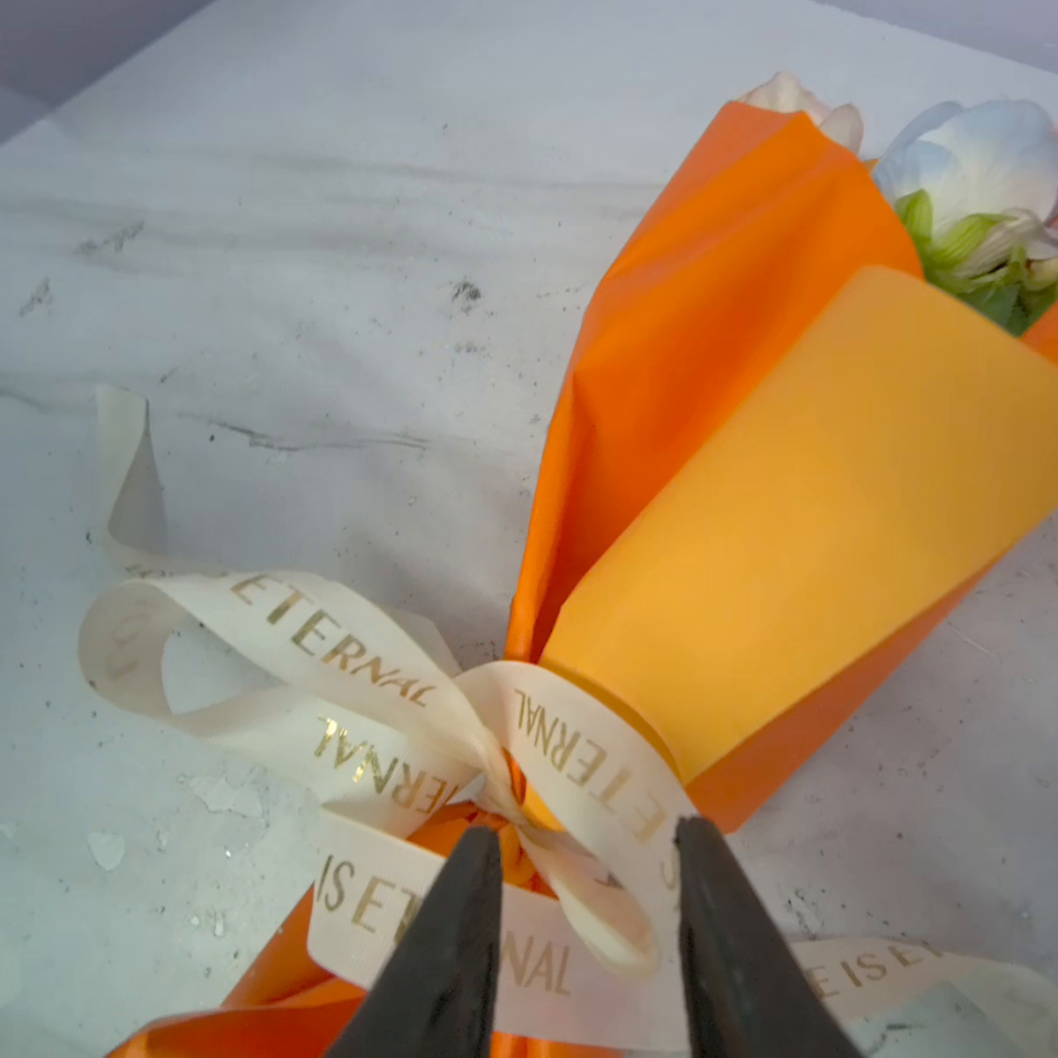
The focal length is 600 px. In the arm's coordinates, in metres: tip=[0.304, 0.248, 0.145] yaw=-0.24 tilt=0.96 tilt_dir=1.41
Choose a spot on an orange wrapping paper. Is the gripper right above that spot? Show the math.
Orange wrapping paper: at (770, 218)
Spot straight below the gripper: (596, 851)
Gap right in the picture ~ 0.066 m
Gap up in the picture ~ 0.182 m
Picture right, in the arm's axes = (cos(yaw), sin(yaw)) = (cos(-0.24), sin(-0.24)) = (0.971, -0.238)
Picture up, in the arm's axes = (-sin(yaw), cos(yaw)) = (0.238, 0.971)
Move = gap right * picture right + gap up * picture up = 0.066 * (0.971, -0.238) + 0.182 * (0.238, 0.971) = (0.107, 0.161) m
New position = tip + move = (0.304, 0.248) + (0.107, 0.161) = (0.411, 0.409) m
Distance to move = sqrt(0.107**2 + 0.161**2) = 0.193 m
Lined up (within 0.02 m)? 0.193 >= 0.02, so no
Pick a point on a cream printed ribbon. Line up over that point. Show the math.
Cream printed ribbon: at (376, 725)
Spot straight below the gripper: (596, 851)
Gap right in the picture ~ -0.057 m
Gap up in the picture ~ 0.027 m
Picture right, in the arm's axes = (cos(yaw), sin(yaw)) = (cos(-0.24), sin(-0.24)) = (0.971, -0.238)
Picture up, in the arm's axes = (-sin(yaw), cos(yaw)) = (0.238, 0.971)
Move = gap right * picture right + gap up * picture up = -0.057 * (0.971, -0.238) + 0.027 * (0.238, 0.971) = (-0.049, 0.040) m
New position = tip + move = (0.304, 0.248) + (-0.049, 0.040) = (0.255, 0.288) m
Distance to move = sqrt((-0.049)**2 + 0.040**2) = 0.063 m
Lined up to begin with (within 0.02 m)? 0.063 >= 0.02, so no
